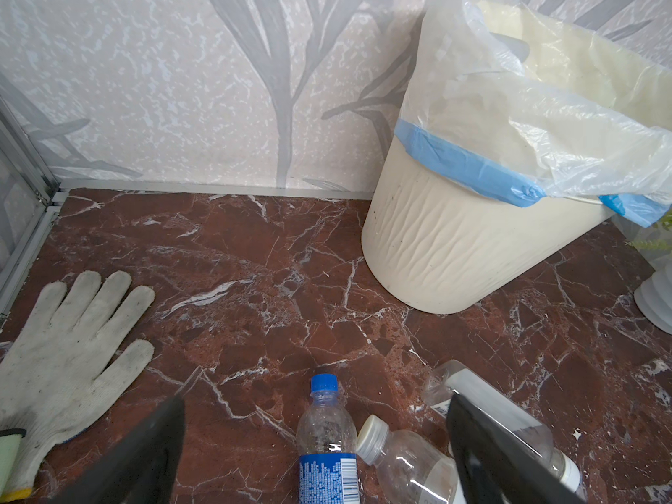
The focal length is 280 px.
If this photo were rotated 90 degrees counterclockwise, would the blue-capped bottle located at (326,454) be below or above the white work glove?
Above.
Suppose the blue-capped bottle located at (326,454) is dragged straight away from the white work glove. Which way does it move in the camera's view, right or left?
Right.
